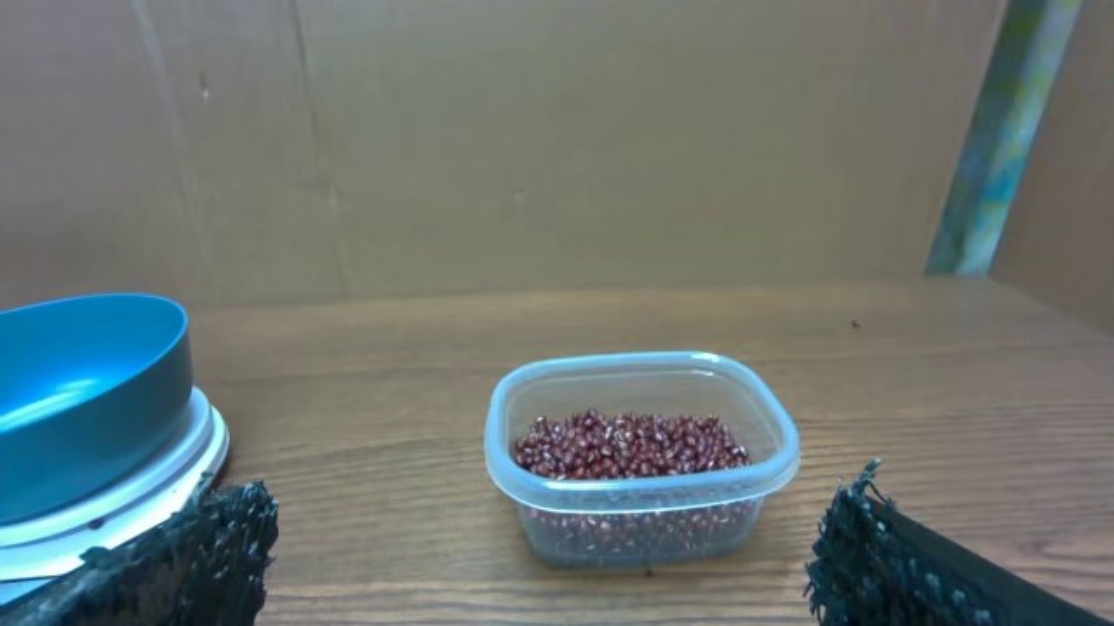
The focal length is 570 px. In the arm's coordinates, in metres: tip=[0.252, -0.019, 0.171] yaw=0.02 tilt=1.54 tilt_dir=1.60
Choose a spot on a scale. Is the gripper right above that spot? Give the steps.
Scale: at (44, 541)
Where the gripper would land: below the picture
Gap right in the picture ≈ -0.268 m
Gap up in the picture ≈ 0.136 m
Picture right, in the arm's axes = (cos(yaw), sin(yaw)) = (cos(0.02), sin(0.02)) = (1.000, 0.020)
Picture up, in the arm's axes = (-sin(yaw), cos(yaw)) = (-0.020, 1.000)
Move = gap right × picture right + gap up × picture up = -0.268 × (1.000, 0.020) + 0.136 × (-0.020, 1.000) = (-0.271, 0.131) m
Goal = tip + move = (0.252, -0.019) + (-0.271, 0.131) = (-0.019, 0.112) m
Distance to move = √((-0.271)² + 0.131²) = 0.301 m
Lined up (within 0.02 m)? 0.301 ≥ 0.02, so no
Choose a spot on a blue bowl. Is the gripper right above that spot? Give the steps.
Blue bowl: at (94, 348)
Where the gripper would land: below the picture
Gap right in the picture ≈ -0.318 m
Gap up in the picture ≈ 0.259 m
Picture right, in the arm's axes = (cos(yaw), sin(yaw)) = (cos(0.02), sin(0.02)) = (1.000, 0.020)
Picture up, in the arm's axes = (-sin(yaw), cos(yaw)) = (-0.020, 1.000)
Move = gap right × picture right + gap up × picture up = -0.318 × (1.000, 0.020) + 0.259 × (-0.020, 1.000) = (-0.323, 0.253) m
Goal = tip + move = (0.252, -0.019) + (-0.323, 0.253) = (-0.071, 0.234) m
Distance to move = √((-0.323)² + 0.253²) = 0.410 m
Lined up (within 0.02 m)? 0.410 ≥ 0.02, so no
